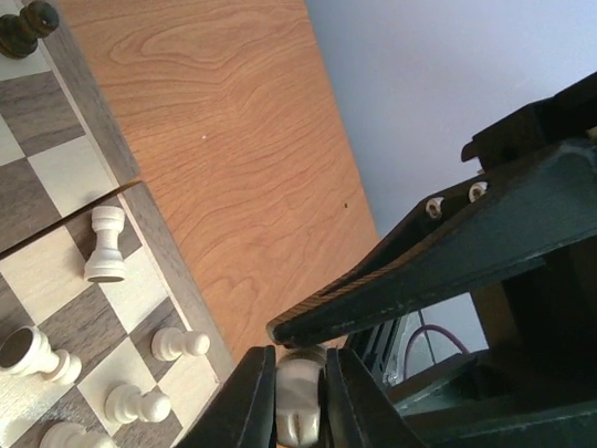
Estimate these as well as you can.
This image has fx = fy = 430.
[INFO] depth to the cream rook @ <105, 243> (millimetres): 182
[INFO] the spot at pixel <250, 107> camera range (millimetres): 364
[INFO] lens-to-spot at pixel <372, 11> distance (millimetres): 543
